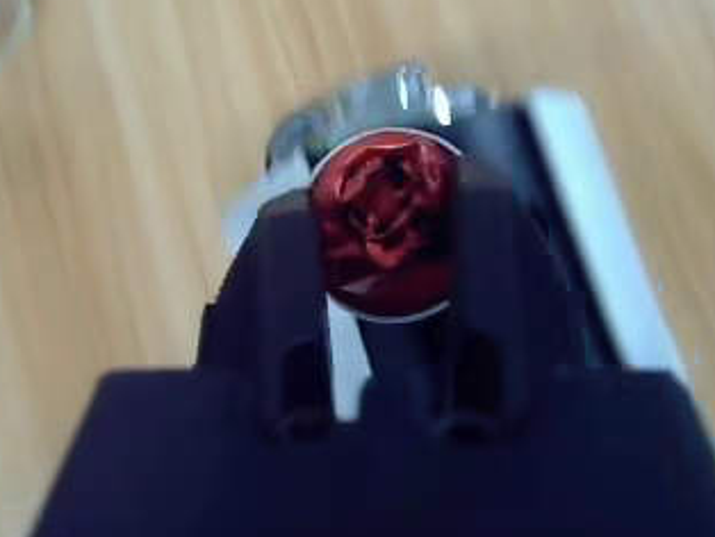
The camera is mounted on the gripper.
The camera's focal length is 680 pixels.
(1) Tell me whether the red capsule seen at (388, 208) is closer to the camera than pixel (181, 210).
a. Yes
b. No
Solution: a.
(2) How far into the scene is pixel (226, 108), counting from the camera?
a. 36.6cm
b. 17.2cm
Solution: a.
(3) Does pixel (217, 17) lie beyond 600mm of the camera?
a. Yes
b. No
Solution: b.
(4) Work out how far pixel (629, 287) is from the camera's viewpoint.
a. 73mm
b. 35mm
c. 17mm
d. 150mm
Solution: d.
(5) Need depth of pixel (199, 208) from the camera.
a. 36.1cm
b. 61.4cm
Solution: a.
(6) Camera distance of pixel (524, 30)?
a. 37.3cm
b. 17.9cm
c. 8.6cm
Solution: a.
